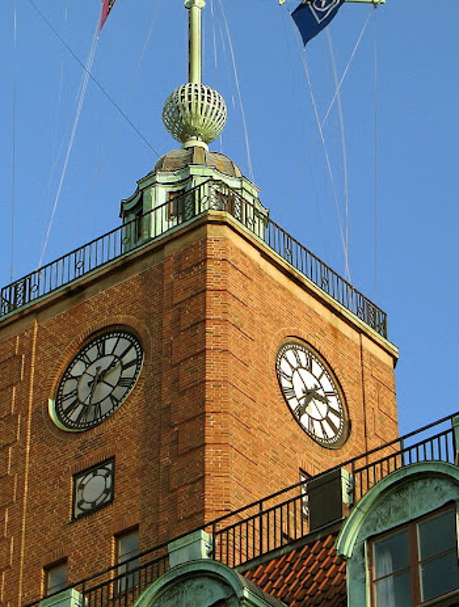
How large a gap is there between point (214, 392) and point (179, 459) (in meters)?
1.56

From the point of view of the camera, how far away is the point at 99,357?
1829 inches

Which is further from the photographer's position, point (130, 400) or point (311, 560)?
point (130, 400)

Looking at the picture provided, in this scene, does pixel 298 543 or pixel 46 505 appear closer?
pixel 298 543

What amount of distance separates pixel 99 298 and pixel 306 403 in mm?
5050

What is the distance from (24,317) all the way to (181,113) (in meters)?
6.82

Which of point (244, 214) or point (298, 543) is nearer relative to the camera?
point (298, 543)

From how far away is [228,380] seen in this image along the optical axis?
144 ft

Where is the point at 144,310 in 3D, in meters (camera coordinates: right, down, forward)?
(-1.75, 0.14, 46.29)

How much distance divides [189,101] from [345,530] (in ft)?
77.6

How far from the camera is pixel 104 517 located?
43.7 meters

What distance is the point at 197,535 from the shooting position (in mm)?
33291

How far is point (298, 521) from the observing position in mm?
41876

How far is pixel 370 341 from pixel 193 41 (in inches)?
371

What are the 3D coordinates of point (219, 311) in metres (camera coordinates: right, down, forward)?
(-0.20, 0.16, 45.04)

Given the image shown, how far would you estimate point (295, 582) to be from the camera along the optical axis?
31.7 m

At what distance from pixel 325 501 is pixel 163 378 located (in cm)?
1150

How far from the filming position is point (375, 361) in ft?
160

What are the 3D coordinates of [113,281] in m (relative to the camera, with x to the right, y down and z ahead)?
(-2.46, -0.47, 47.33)

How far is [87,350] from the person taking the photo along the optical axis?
154ft

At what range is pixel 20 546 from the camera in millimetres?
44836
